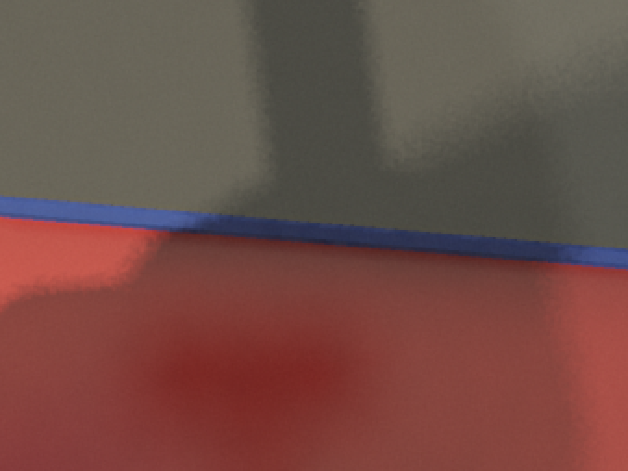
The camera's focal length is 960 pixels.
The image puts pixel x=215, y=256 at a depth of 14 centimetres.
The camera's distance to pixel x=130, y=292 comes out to 14 centimetres.
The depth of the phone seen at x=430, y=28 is 14 centimetres.
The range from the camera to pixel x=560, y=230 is 13 centimetres.
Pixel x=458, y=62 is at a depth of 14 centimetres.
